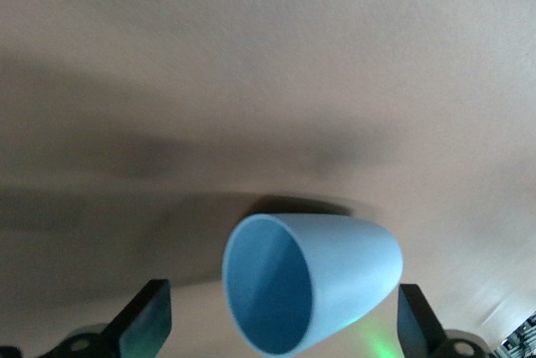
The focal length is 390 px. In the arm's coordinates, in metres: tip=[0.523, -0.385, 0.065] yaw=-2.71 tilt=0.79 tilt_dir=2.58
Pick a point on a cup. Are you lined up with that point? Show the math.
Cup: pixel (324, 283)
Spot straight below the gripper: (223, 193)
Error right in the picture ≈ 0.025 m
Error up in the picture ≈ -0.016 m
Picture right, in the arm's axes = (cos(yaw), sin(yaw)) = (cos(-2.71), sin(-2.71)) = (-0.908, -0.418)
Picture up, in the arm's axes = (-sin(yaw), cos(yaw)) = (0.418, -0.908)
Move = error right * picture right + error up * picture up = 0.025 * (-0.908, -0.418) + (-0.016) * (0.418, -0.908) = (-0.029, 0.004) m
Target = tip + move = (0.523, -0.385) + (-0.029, 0.004) = (0.494, -0.381) m
Distance to move = sqrt((-0.029)^2 + 0.004^2) = 0.029 m
Lined up (within 0.02 m)? 0.029 >= 0.02, so no
